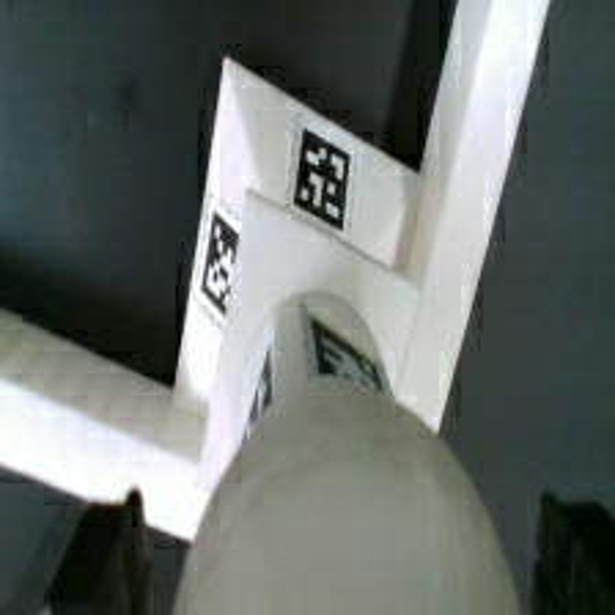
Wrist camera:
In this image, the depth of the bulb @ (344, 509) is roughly 6.0 cm.
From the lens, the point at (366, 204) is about 17.7 cm away.
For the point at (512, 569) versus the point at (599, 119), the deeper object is the point at (512, 569).
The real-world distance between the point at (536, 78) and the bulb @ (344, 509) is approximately 17.9 cm.
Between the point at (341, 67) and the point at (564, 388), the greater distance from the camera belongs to the point at (564, 388).
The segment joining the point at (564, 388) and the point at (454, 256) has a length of 9.7 cm.
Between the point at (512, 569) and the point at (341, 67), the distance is 17.8 cm.
